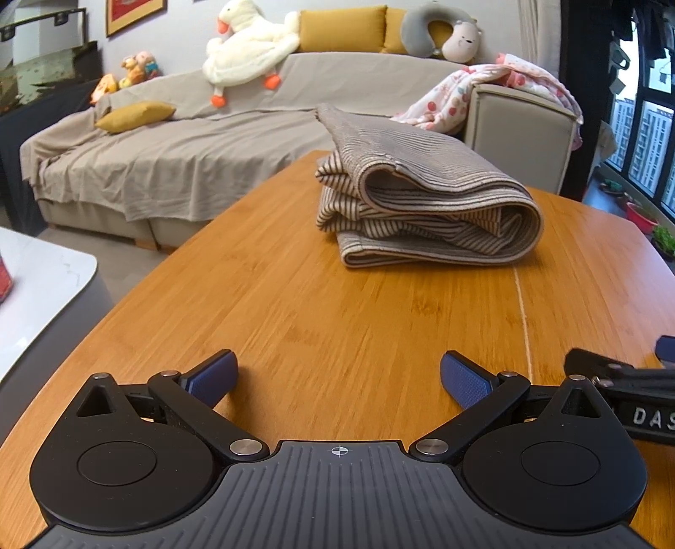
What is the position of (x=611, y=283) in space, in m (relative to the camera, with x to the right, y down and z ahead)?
(0.248, 0.003, 0.209)

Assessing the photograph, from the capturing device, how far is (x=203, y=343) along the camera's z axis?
0.164 meters

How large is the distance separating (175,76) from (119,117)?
36.1 cm

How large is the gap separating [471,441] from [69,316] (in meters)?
0.529

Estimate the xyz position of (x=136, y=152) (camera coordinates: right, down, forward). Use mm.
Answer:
(-728, -457, 901)

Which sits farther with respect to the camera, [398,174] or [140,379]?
[398,174]

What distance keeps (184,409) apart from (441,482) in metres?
0.066

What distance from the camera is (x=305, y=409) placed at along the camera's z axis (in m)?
0.136

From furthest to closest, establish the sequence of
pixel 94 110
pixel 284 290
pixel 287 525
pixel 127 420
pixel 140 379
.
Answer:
pixel 94 110 > pixel 284 290 > pixel 140 379 > pixel 127 420 > pixel 287 525

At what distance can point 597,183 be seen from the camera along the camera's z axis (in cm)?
225.9

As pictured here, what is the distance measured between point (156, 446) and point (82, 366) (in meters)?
0.147

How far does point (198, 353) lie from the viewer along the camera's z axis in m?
0.159

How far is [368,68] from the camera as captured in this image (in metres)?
1.056

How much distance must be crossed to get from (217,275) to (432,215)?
157mm

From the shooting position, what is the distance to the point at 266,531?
0.038 m

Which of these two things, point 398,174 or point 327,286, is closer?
point 398,174

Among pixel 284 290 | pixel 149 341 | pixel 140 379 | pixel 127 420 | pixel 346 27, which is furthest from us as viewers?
pixel 346 27

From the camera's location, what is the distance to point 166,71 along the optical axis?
1.410 metres

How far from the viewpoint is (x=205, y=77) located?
1.215 meters

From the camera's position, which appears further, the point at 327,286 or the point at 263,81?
the point at 263,81

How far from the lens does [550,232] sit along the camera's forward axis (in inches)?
10.80

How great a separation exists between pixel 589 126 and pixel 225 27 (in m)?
1.730

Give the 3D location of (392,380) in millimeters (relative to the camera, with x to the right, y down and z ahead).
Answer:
(26, 49, 149)
